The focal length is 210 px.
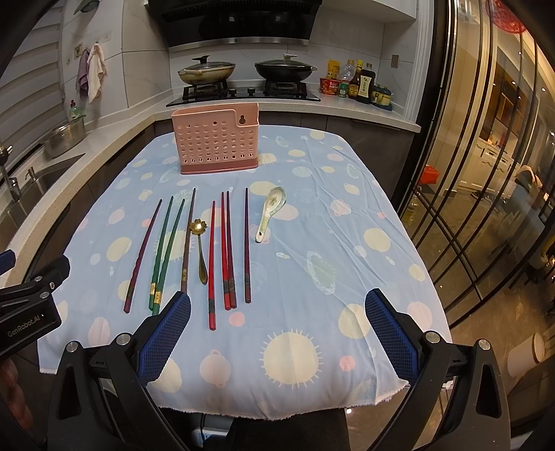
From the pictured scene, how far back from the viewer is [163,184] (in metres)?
0.42

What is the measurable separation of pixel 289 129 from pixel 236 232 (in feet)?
1.51

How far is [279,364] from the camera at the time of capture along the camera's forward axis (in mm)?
200

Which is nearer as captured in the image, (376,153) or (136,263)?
(136,263)

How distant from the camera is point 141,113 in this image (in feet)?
2.54

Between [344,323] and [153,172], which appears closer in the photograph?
[344,323]

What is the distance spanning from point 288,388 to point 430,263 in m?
1.43

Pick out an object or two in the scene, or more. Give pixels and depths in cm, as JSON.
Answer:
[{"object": "pink caddy", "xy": [217, 142], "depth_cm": 41.3}, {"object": "maroon chopstick", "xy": [140, 256], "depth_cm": 28.3}, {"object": "ceramic spoon", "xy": [271, 213], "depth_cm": 36.8}]

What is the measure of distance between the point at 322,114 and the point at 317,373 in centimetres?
94.8

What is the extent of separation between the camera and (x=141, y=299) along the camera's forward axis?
235mm

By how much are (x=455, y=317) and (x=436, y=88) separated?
1.32 metres

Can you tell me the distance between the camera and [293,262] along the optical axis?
0.982 ft

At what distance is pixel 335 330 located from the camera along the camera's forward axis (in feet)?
0.76

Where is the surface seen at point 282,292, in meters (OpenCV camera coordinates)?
(0.004, 0.075, 0.265)

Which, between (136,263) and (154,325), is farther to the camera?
(136,263)

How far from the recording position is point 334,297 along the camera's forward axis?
26.3 cm

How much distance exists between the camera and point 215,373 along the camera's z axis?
7.36 inches

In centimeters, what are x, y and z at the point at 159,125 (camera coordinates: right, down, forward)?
(-54.7, -49.6, 78.6)
